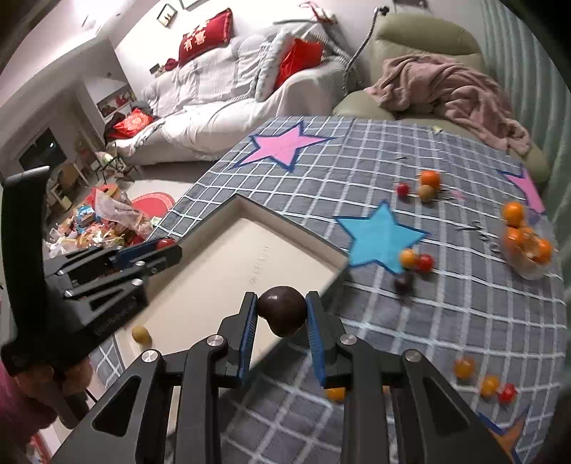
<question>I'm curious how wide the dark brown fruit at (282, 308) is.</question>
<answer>Roughly 2.4 cm.</answer>
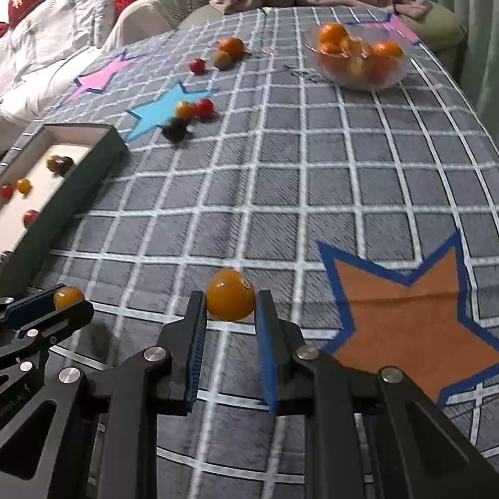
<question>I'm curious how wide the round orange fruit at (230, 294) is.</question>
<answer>Roughly 2.1 cm.</answer>
